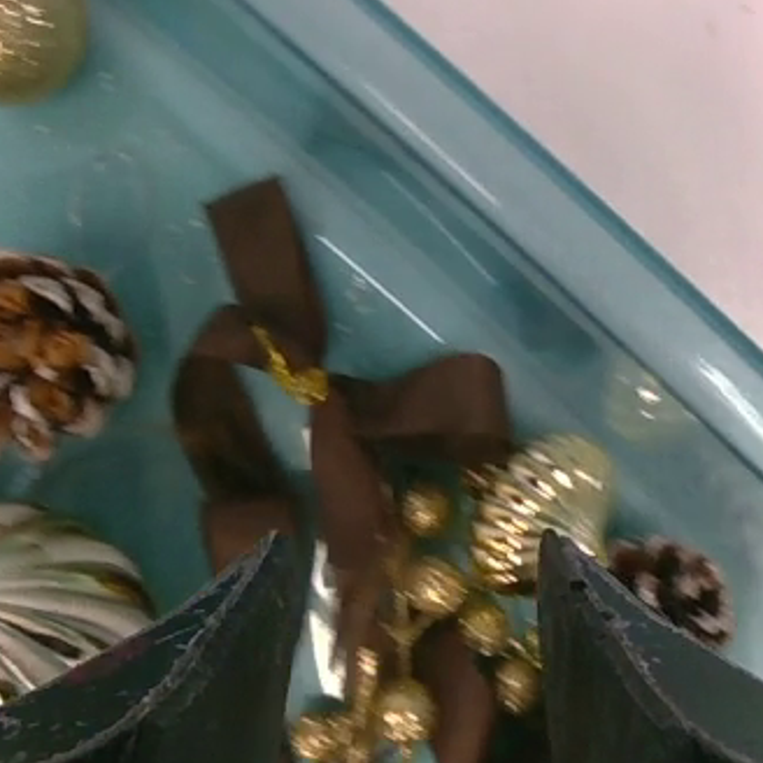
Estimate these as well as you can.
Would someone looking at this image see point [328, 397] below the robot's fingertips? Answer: no
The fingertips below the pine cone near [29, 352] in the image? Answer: yes
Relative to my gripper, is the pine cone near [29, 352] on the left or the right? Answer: left
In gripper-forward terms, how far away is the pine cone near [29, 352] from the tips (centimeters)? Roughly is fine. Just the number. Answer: 5
